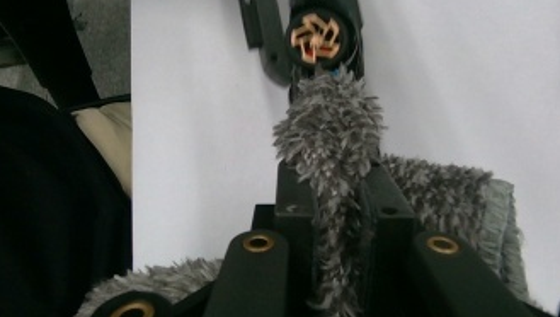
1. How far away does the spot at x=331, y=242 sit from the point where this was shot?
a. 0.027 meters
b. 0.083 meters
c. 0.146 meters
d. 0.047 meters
b. 0.083 meters
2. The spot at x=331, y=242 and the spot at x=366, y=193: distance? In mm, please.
14 millimeters
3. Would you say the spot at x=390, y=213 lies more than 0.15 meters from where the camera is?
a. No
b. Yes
a. No
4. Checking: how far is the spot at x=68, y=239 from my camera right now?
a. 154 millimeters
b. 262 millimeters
b. 262 millimeters
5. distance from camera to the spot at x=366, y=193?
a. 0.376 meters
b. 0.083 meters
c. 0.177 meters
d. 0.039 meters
b. 0.083 meters
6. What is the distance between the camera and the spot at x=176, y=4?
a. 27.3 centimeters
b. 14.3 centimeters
a. 27.3 centimeters
